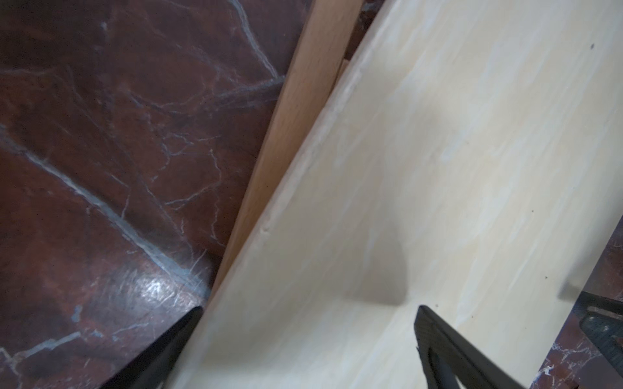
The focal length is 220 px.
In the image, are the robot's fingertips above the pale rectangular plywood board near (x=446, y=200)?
no

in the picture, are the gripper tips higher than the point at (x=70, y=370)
yes

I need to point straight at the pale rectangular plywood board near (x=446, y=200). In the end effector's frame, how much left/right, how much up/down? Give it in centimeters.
right: 6.1, up: 4.1

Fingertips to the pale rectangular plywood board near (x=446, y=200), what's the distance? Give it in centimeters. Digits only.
7.7

